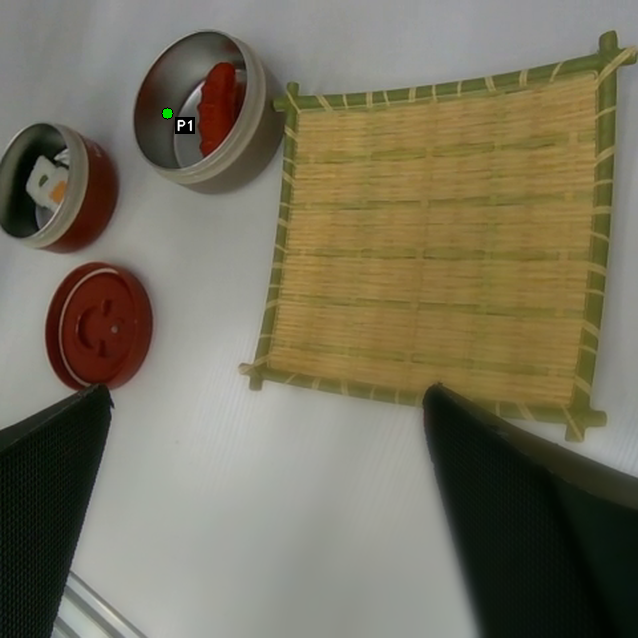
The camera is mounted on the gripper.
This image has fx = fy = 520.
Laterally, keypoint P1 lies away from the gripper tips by 8.8 cm left.
